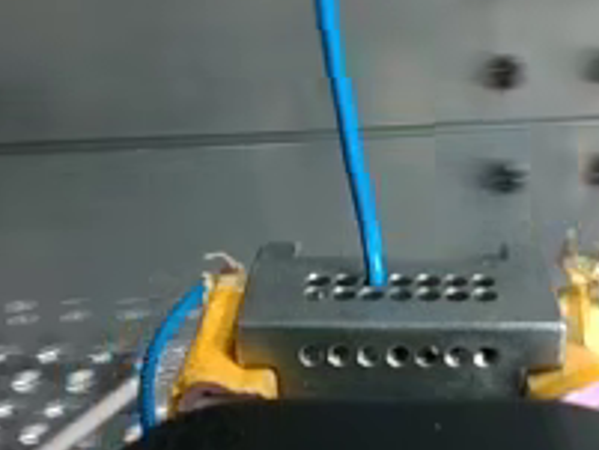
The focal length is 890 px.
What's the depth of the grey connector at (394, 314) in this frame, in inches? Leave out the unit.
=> 4.7
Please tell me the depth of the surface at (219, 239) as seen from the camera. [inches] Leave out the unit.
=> 12.5
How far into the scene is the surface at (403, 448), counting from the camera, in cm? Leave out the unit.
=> 8.3
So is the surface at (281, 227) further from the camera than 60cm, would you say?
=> no
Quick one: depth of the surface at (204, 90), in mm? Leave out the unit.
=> 310
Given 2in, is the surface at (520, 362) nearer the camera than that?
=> no
